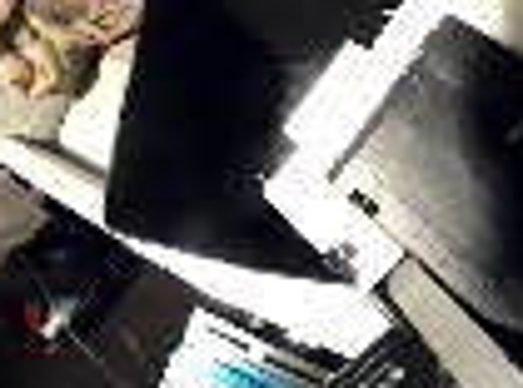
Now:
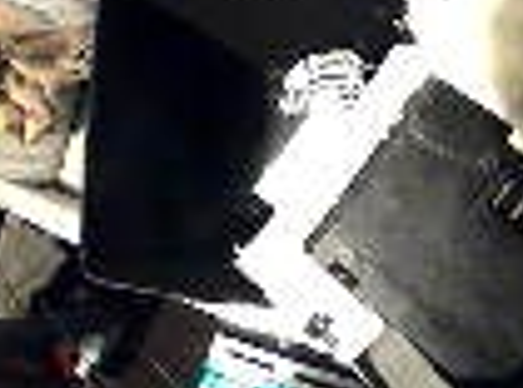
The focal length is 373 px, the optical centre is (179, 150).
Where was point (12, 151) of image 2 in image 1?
[14, 105]
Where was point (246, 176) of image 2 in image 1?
[252, 161]
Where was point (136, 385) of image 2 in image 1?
[102, 352]
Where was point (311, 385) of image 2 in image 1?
[280, 368]
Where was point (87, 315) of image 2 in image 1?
[61, 276]
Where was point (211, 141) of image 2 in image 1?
[227, 122]
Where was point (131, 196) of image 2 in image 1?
[152, 158]
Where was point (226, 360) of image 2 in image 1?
[201, 333]
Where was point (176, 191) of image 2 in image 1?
[191, 162]
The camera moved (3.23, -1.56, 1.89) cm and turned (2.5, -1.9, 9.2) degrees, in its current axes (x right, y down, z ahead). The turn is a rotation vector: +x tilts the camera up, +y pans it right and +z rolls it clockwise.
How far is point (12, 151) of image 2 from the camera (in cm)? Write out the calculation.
Match in image 1: (14, 105)
Lens distortion: too large to triangulate
Estimated depth ≈ 104.9 cm
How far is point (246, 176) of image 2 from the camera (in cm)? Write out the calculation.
Match in image 1: (252, 161)
Lens distortion: small
Without the rotation = (252, 161) rotated by (-2.5, 1.9, -9.2) degrees = (267, 164)
Parallax in x = 267 - 246 = 21 px
Pixels from centre = 267 - 179 = 88 px
Depth = (focal length · move right - pixels from centre · move ahead) / parallax = (373 · 3.23 - 88 · 1.89) / 21 = (1204.79 - 166.32) / 21 = 1038.47 / 21 = 49.5 cm
